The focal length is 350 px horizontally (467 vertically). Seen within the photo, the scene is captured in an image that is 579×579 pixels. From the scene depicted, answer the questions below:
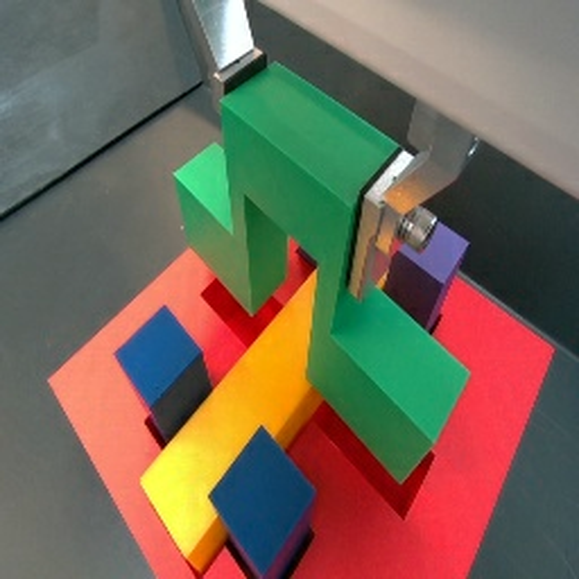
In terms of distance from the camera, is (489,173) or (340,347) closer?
(340,347)

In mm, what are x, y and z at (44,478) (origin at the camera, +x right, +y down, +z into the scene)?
(-167, 99, 244)

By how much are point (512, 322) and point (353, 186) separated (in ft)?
0.603

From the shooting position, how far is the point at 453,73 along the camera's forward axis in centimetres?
6.7

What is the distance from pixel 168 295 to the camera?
9.78 inches

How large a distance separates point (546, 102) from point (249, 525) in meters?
0.127

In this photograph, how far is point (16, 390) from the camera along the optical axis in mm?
274

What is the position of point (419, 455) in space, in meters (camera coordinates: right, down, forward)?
(0.054, 0.050, 0.139)

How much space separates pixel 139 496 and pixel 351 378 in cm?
12.4

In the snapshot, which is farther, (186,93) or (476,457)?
(186,93)

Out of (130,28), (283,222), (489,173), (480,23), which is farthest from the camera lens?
(130,28)

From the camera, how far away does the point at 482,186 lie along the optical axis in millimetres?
281

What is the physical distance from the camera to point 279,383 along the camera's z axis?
18.6 centimetres

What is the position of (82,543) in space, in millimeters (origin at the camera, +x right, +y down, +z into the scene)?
(-129, 123, 225)

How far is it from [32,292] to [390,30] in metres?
0.353

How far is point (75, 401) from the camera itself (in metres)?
0.212

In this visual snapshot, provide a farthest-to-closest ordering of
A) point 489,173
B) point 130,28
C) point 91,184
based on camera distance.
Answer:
1. point 130,28
2. point 91,184
3. point 489,173

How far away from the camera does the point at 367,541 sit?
0.175 metres

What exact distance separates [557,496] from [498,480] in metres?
0.087

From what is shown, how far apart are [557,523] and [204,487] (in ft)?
0.747

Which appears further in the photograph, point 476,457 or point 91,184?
point 91,184

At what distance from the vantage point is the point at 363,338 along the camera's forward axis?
0.487 ft

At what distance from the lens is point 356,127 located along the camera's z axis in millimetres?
123
